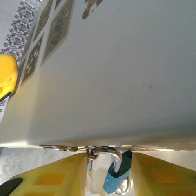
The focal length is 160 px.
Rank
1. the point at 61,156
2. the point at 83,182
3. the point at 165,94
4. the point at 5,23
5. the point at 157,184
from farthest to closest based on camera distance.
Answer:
the point at 5,23
the point at 61,156
the point at 83,182
the point at 157,184
the point at 165,94

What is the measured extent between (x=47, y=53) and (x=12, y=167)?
0.402m

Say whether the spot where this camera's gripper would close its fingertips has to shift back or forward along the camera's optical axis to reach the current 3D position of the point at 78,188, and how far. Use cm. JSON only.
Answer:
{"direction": "back", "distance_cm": 2.3}

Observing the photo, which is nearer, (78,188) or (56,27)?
(78,188)

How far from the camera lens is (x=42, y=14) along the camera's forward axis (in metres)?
0.153

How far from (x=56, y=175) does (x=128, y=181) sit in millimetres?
66

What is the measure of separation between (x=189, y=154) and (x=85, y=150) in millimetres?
64

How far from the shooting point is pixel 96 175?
0.157 meters

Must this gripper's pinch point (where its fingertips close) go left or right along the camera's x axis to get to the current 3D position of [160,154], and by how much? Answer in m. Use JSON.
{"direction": "right", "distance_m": 0.037}

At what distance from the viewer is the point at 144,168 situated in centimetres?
7.0

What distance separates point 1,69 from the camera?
0.480ft

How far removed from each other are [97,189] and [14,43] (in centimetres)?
65.4

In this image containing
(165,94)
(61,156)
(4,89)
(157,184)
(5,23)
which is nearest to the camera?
(165,94)

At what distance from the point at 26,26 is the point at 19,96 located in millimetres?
633

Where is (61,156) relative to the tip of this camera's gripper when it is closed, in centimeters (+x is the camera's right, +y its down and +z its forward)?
(-5.7, 4.5, 13.1)

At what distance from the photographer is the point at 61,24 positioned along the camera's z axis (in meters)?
0.096

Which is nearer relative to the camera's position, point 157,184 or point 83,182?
point 157,184

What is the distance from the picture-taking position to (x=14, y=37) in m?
0.637

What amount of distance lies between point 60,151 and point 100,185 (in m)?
0.100

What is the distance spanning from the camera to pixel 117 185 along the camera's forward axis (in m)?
0.104

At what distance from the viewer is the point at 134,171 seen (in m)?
0.084

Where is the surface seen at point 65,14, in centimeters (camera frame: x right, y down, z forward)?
(-1.9, -4.8, 9.4)

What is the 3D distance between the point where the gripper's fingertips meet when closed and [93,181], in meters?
0.080

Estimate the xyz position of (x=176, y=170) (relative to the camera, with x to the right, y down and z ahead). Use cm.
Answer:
(3.4, 3.2, 6.7)

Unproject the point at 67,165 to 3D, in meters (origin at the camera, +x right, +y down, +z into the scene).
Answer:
(-0.014, 0.031, 0.075)

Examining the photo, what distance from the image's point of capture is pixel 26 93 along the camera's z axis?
0.119 m

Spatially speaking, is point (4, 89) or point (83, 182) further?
point (4, 89)
